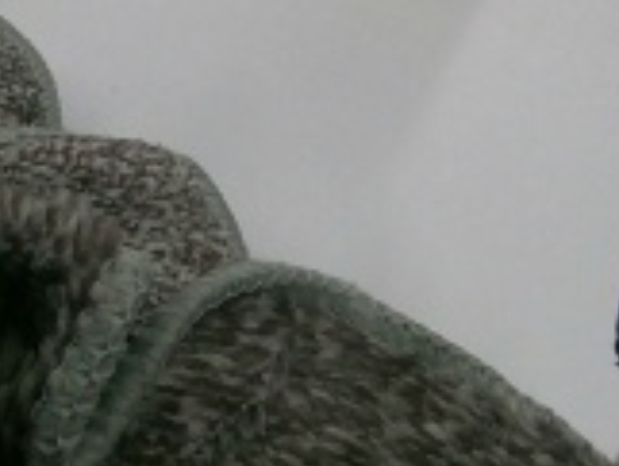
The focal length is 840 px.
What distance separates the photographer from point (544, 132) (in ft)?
0.732

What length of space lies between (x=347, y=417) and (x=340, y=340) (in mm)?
12

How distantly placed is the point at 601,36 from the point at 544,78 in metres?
0.027

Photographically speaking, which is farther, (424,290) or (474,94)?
(474,94)

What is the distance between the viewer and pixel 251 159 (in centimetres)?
19.8

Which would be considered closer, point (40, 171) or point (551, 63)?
point (40, 171)

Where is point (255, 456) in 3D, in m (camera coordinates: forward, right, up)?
(0.141, -0.009, -0.036)

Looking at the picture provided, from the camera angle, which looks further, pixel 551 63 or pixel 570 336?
pixel 551 63

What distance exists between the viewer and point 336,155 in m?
0.205

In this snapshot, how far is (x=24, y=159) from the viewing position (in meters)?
0.127

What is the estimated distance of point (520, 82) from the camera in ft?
0.755

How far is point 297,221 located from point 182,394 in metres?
0.066

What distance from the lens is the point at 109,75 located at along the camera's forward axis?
201mm

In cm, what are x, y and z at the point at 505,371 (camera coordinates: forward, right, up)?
(18.7, 3.9, -2.8)

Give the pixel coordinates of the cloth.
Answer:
(117, 356)

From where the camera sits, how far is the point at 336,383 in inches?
5.65

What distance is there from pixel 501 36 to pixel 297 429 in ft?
0.458

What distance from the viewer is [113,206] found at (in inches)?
5.16
